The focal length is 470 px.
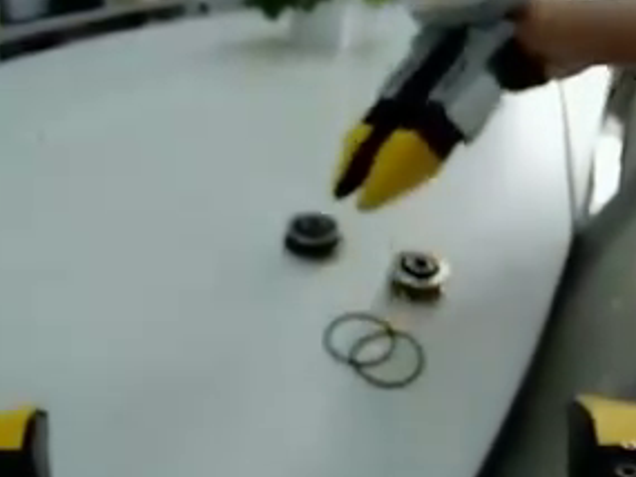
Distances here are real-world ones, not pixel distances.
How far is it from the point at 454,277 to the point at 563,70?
169mm

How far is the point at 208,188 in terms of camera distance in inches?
17.27

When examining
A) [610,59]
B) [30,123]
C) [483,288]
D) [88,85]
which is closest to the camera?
[610,59]

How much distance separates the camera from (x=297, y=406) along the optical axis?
0.810 feet

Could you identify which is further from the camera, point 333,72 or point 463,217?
point 333,72

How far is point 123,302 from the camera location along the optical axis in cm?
30.4

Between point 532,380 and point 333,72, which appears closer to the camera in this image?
point 532,380

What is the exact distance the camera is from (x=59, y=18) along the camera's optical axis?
5.980 ft

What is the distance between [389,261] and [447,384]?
4.71 inches

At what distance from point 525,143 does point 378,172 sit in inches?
16.17

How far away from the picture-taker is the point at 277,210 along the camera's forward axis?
411 mm

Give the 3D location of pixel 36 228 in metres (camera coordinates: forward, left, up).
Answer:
(0.366, 0.246, 0.004)

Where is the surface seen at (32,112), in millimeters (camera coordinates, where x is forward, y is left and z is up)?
(613, 436, 184)

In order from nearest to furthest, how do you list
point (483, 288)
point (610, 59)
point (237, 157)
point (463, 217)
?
point (610, 59) < point (483, 288) < point (463, 217) < point (237, 157)

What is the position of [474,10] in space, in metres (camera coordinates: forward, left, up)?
(0.233, -0.089, 0.125)

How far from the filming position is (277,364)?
0.271m

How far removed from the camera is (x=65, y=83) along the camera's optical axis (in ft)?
2.428

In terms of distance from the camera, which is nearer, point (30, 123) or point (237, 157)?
point (237, 157)

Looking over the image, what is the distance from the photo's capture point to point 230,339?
11.20 inches

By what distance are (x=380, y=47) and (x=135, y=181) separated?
748 millimetres

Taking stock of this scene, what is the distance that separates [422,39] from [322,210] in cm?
18.0

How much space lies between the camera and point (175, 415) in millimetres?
235

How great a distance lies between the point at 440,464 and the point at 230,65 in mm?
777
